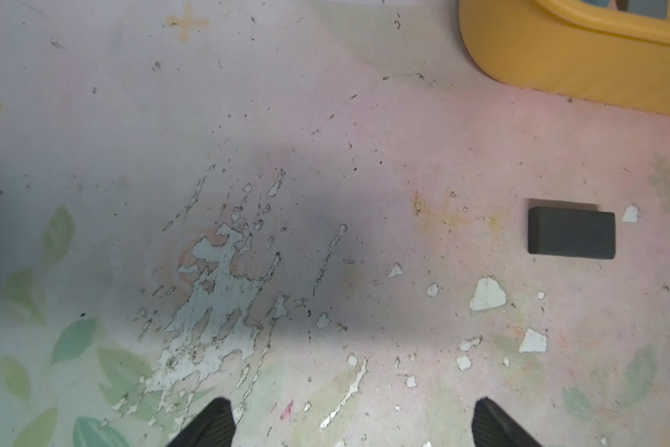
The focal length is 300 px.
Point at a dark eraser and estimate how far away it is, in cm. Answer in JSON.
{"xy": [565, 231], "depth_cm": 16.5}
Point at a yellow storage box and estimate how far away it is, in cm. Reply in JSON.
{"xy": [551, 43], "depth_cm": 13.3}
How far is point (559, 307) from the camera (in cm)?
16.9
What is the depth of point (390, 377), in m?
0.162
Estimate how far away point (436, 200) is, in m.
0.172
